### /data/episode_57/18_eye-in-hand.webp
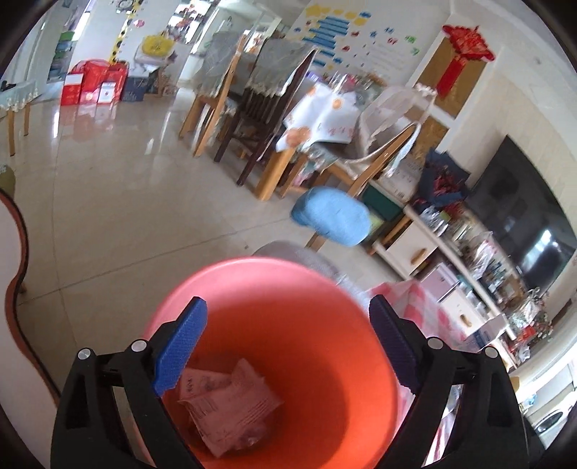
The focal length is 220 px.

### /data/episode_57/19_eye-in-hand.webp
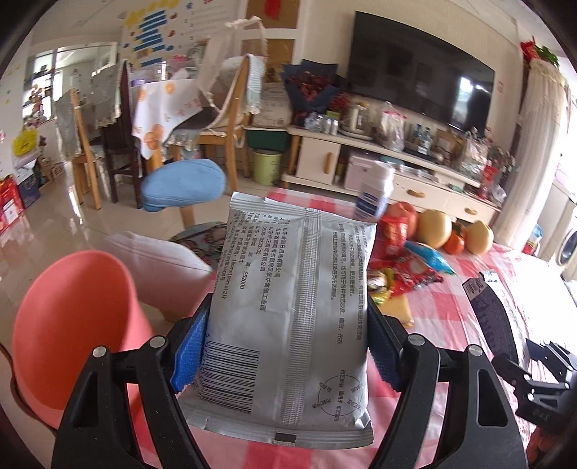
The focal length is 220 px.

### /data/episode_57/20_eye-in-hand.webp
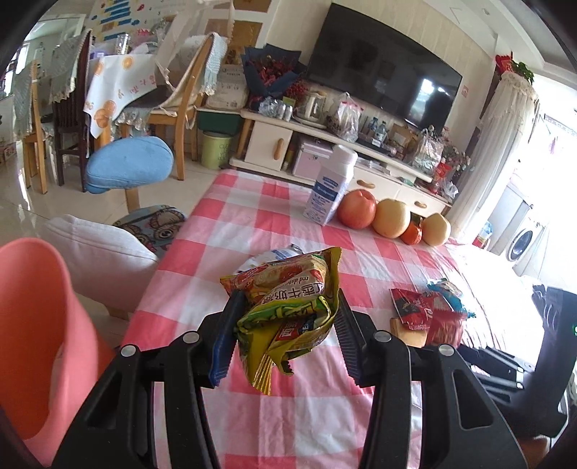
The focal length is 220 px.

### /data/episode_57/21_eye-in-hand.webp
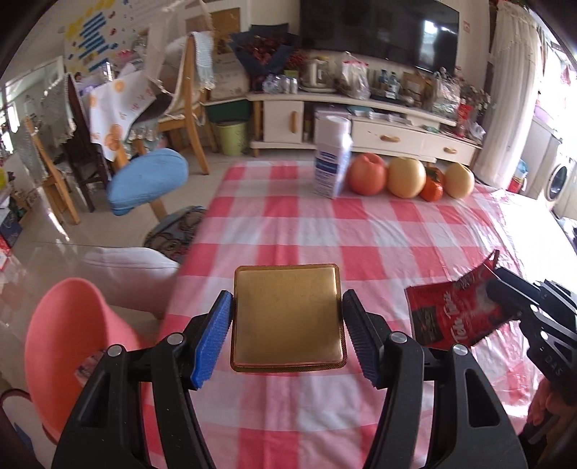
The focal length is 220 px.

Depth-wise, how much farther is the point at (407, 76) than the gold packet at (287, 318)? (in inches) 40.4
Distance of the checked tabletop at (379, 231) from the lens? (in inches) 12.7
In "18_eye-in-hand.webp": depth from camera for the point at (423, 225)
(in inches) 48.7
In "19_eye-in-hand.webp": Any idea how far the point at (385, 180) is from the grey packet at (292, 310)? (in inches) 12.1
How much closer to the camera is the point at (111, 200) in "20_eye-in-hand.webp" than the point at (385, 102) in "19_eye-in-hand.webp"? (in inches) 9.9
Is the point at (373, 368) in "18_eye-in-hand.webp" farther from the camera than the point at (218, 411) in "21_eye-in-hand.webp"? Yes.
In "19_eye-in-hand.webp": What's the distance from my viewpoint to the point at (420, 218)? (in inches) 15.0
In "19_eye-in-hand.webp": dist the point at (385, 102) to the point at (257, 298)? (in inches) 60.7
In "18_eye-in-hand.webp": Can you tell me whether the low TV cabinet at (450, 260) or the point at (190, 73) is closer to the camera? low TV cabinet at (450, 260)
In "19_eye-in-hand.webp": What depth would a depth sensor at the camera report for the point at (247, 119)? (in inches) 55.1
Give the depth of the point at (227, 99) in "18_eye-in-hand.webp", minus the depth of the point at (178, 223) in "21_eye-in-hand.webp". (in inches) 24.0
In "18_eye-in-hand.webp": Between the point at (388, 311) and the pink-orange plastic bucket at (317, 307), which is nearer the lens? point at (388, 311)
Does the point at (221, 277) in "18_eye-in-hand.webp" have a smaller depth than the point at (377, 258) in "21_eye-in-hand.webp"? Yes.
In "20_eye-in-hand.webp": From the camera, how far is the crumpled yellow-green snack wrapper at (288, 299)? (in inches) 3.8
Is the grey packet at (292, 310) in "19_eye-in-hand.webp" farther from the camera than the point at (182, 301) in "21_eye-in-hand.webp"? No.
